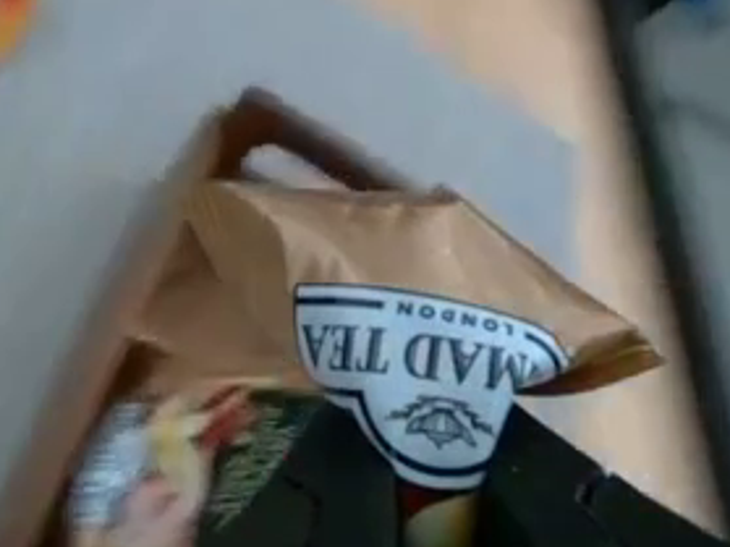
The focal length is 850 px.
camera depth of pixel (x=210, y=147)	25.3 centimetres
distance between pixel (x=210, y=147) and pixel (x=310, y=82)	11.8 centimetres
pixel (x=631, y=187) z-depth	46.1 centimetres
dist pixel (x=720, y=95) to pixel (x=289, y=64)	236.3 centimetres
depth reading for pixel (x=124, y=215)	28.4 centimetres
depth margin pixel (x=550, y=208) over pixel (x=289, y=64)	5.6 centimetres
